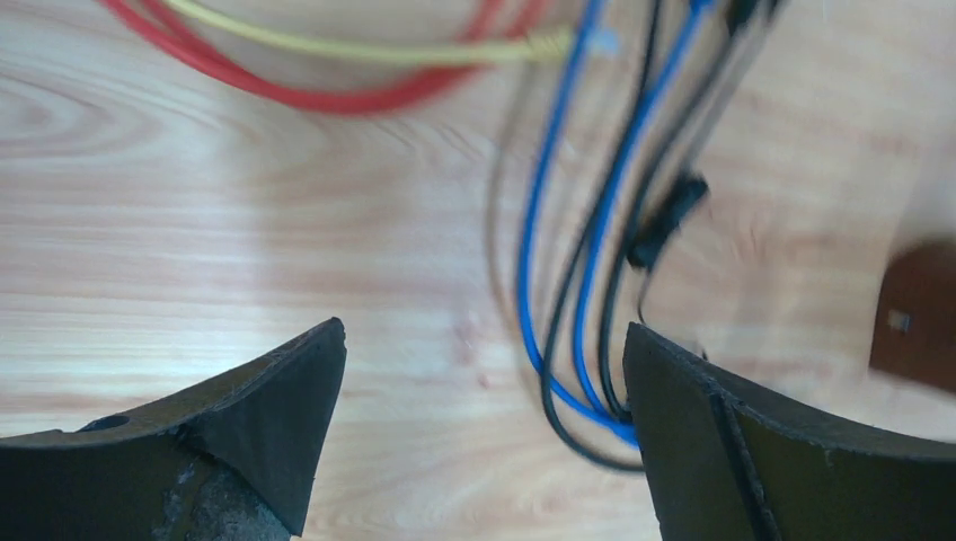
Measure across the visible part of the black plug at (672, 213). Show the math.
Physical size ≈ 6.6 cm
Endpoints: (635, 267), (699, 175)
Size in the image = √((699 − 635)² + (267 − 175)²) = 112 px
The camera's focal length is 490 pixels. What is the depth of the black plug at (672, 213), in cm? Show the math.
Depth = focal length × physical size / size in the image = 490 × 6.6 / 112 = 28.9 cm
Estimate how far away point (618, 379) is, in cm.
31.8
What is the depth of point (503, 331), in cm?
27.7
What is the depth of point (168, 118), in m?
0.192
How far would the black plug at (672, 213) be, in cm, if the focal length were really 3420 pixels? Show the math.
Depth = focal length × physical size / size in the image = 3420 × 6.6 / 112 = 201.5 cm
